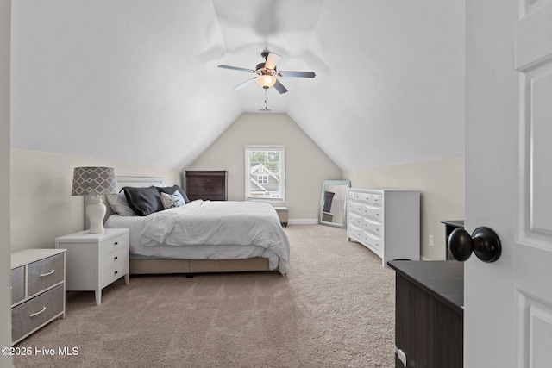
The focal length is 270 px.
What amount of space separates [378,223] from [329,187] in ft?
9.88

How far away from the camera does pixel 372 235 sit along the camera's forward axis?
12.5ft

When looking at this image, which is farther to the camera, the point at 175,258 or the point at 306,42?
the point at 306,42

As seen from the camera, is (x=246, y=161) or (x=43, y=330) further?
(x=246, y=161)

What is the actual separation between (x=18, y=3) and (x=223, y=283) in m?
2.62

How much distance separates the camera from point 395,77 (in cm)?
268

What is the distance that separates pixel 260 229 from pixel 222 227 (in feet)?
1.37

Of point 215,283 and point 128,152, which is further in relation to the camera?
point 128,152

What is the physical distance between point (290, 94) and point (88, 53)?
3990mm

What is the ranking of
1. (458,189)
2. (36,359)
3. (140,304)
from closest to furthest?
(36,359)
(140,304)
(458,189)

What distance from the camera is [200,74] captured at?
149 inches

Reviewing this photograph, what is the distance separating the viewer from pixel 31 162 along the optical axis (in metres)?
2.30

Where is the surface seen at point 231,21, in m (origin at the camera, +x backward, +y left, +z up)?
(-3.22, 0.53, 1.94)

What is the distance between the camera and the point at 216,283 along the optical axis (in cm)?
287

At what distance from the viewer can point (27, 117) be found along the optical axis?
6.72ft

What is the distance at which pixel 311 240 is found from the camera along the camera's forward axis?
489 cm

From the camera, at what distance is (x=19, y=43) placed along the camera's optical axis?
1654 mm

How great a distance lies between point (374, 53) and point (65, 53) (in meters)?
2.64

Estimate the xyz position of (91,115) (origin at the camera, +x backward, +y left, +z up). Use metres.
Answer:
(-2.61, 1.78, 0.66)

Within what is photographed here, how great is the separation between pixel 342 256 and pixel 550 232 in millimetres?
3603

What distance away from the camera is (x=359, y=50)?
2.86m

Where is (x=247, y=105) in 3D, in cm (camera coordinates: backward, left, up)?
(-625, 65, 182)

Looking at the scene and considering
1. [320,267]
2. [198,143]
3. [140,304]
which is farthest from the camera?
[198,143]
